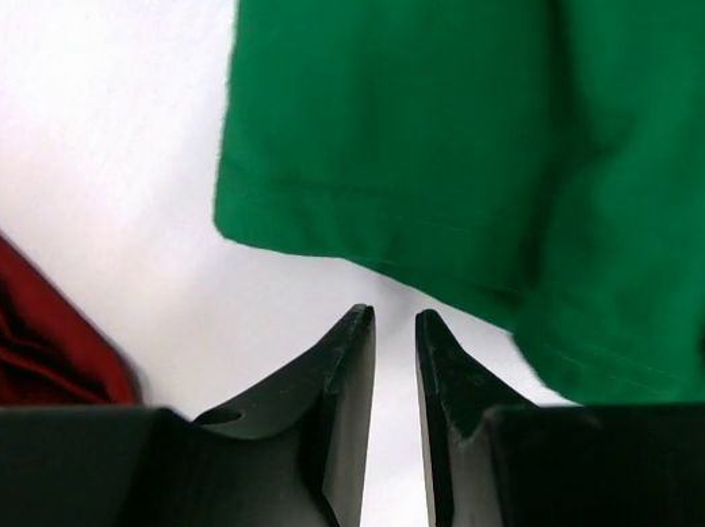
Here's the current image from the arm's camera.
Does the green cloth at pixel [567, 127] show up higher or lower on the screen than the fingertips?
higher

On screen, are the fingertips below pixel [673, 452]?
no

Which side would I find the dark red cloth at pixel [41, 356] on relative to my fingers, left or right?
left

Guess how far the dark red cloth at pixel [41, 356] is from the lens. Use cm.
19.1

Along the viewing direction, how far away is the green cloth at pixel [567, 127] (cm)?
12.5

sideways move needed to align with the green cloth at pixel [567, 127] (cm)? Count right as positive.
4.2

